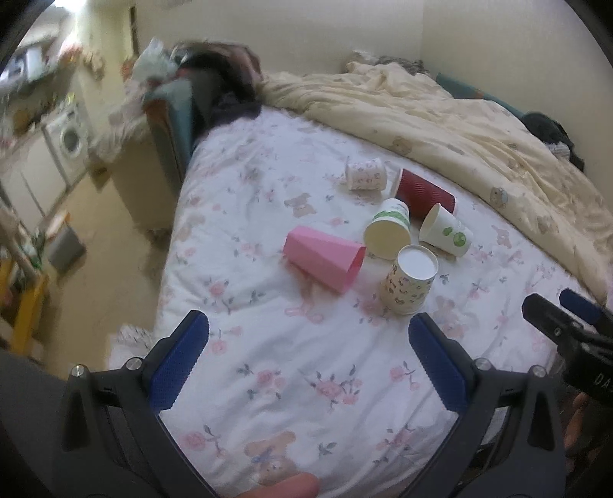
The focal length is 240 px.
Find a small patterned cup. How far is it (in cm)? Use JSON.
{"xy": [364, 174], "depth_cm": 43.5}
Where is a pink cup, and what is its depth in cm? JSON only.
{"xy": [324, 259], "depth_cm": 28.1}
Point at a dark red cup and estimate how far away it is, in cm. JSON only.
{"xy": [425, 190], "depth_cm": 37.7}
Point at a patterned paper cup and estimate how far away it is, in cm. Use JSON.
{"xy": [409, 283], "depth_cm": 25.0}
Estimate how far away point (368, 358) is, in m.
0.242
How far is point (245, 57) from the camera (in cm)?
92.0
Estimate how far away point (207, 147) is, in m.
0.534
